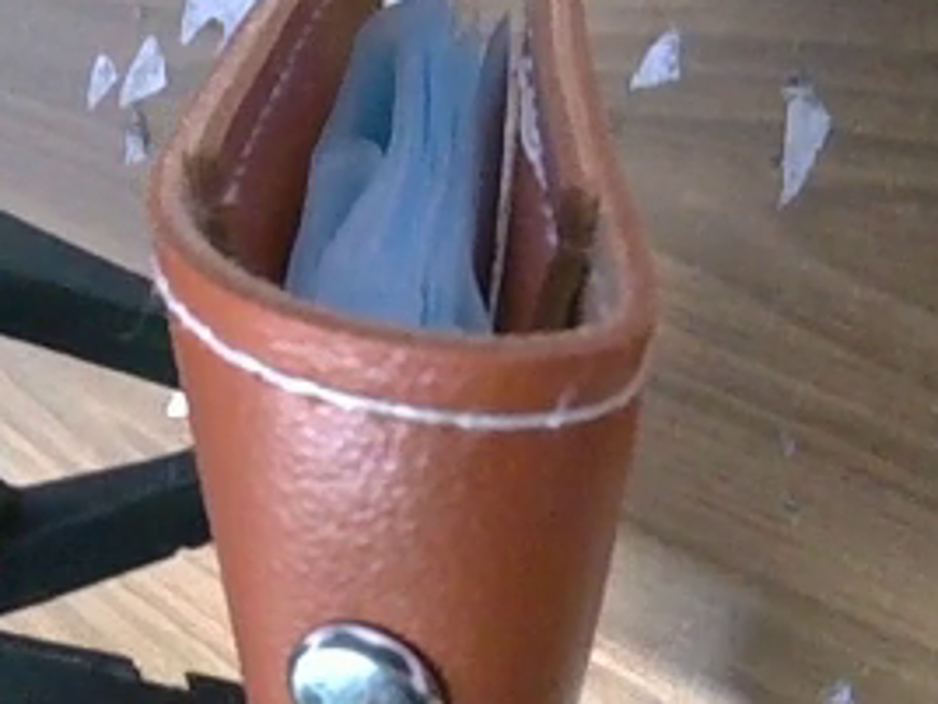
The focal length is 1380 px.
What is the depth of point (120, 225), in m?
0.281
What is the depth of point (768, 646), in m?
0.169
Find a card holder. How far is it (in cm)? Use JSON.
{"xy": [411, 485], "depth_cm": 5.4}
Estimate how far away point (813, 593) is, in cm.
16.4
